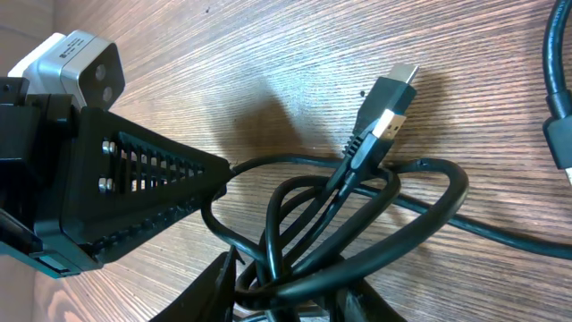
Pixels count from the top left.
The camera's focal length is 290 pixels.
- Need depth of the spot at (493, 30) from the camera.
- 12.7 cm
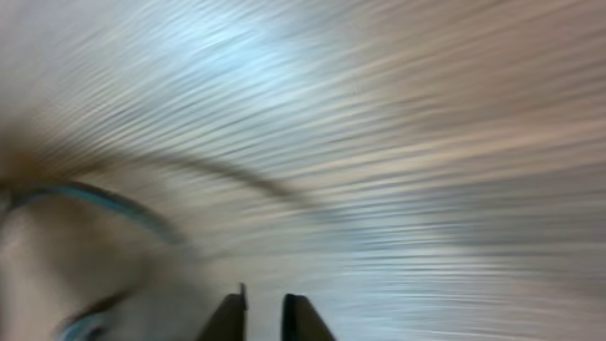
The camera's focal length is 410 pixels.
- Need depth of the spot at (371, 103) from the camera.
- 11.3 cm
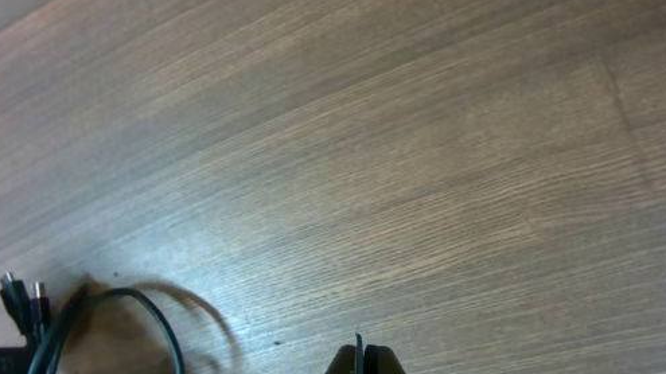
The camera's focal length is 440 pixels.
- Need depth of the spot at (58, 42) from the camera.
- 45.8 cm
